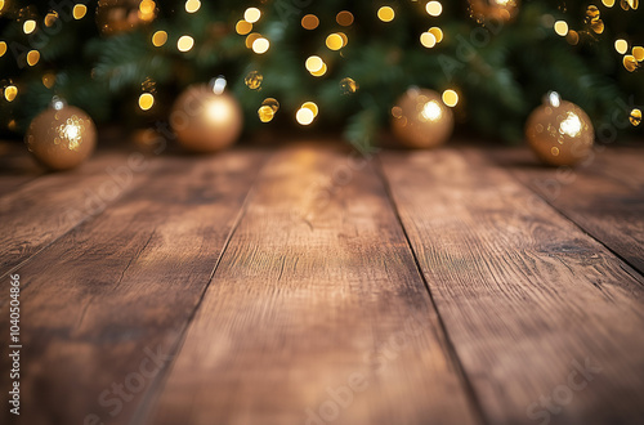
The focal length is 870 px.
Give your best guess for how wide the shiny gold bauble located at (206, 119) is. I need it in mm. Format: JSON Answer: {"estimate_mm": 66}
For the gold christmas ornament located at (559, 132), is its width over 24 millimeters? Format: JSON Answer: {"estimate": true}
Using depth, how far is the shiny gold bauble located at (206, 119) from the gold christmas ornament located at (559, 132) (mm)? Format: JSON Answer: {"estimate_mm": 316}
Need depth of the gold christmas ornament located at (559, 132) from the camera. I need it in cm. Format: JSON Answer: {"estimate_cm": 74.1}
